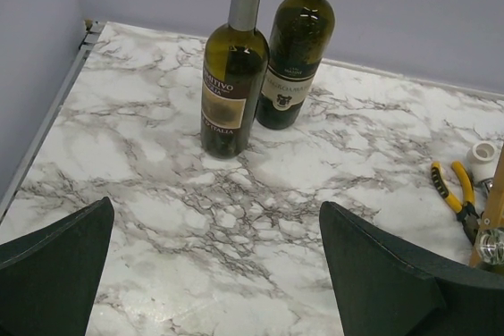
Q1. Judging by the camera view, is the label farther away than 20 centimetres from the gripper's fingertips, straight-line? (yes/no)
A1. Yes

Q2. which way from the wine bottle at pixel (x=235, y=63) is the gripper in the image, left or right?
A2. left

